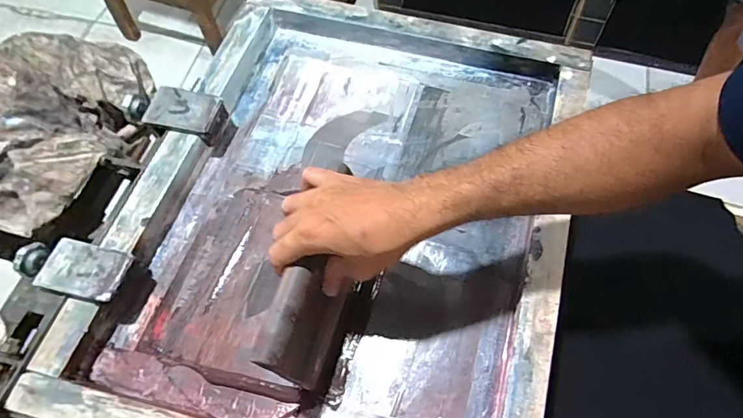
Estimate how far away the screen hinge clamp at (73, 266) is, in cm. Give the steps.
Edges: (16, 253), (121, 281)
Real size ≈ 11.0 cm
Size in the image = √((121 - 16)² + (281 - 253)²) = 109 px
Focal length ≈ 450 px
Distance from the camera = focal length · real size / size in the image = 450 · 11.0 / 109 = 45.4 cm
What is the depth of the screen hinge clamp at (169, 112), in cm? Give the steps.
Edges: (127, 96), (227, 125)
Real size ≈ 12.6 cm
Size in the image = √((227 - 127)² + (125 - 96)²) = 104 px
Distance from the camera = focal length · real size / size in the image = 450 · 12.6 / 104 = 54.5 cm
